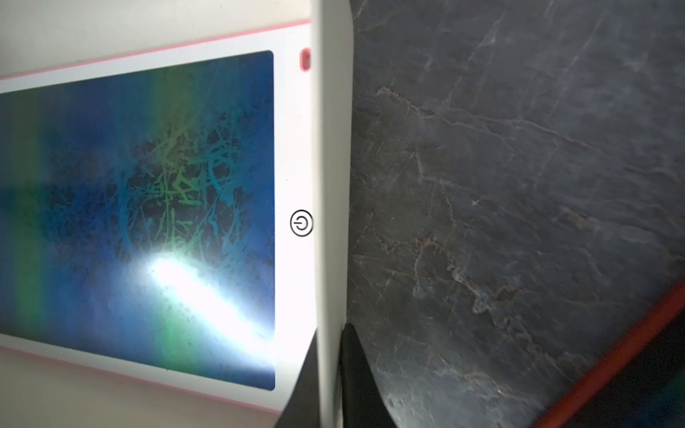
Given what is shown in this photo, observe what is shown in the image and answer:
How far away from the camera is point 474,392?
3.89 inches

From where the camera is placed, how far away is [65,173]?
0.158 m

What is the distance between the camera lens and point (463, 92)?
0.112m

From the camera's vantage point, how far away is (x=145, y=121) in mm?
138

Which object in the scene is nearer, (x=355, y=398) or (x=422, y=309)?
(x=355, y=398)

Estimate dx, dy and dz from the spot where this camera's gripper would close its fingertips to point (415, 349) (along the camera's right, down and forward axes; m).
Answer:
(0.036, 0.011, 0.016)

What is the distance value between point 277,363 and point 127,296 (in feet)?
0.324

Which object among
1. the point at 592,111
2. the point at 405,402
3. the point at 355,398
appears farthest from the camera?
the point at 405,402

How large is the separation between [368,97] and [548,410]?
146 mm

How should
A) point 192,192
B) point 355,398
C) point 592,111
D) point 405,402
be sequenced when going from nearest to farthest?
1. point 355,398
2. point 592,111
3. point 405,402
4. point 192,192

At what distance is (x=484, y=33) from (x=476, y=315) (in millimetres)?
118

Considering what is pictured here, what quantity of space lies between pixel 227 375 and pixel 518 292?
147 millimetres

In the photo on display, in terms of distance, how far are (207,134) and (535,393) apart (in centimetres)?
18.1

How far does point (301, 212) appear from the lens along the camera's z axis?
125 mm

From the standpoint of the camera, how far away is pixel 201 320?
0.132 metres

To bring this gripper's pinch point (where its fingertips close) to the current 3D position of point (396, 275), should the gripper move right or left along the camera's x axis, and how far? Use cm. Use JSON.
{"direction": "right", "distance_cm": 2.9}

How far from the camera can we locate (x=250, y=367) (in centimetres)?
12.9

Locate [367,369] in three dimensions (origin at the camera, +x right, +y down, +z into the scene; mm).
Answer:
(9, 44, 71)

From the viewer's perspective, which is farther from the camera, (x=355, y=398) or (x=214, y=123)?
(x=214, y=123)

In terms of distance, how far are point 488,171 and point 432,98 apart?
0.043 metres

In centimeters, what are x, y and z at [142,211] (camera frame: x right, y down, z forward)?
(-11.6, 0.2, 14.3)

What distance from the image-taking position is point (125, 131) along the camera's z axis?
0.142 meters

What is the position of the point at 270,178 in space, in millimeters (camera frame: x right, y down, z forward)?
(-34, -14, 124)

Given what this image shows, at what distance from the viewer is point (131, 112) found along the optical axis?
140 mm

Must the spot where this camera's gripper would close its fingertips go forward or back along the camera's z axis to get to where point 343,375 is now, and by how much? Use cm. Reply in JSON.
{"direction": "back", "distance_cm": 2.2}

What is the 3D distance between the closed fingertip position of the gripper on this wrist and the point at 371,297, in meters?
0.034
